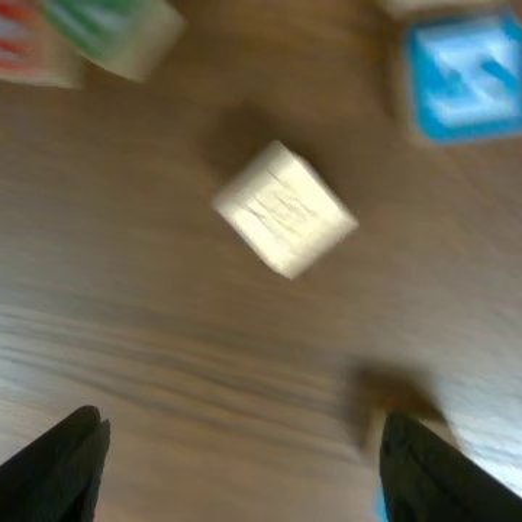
Tell me how far the end effector's fingertips are from the blue cube near (470, 51).
1: 8.7 inches 2: 4.9 inches
Answer: 2
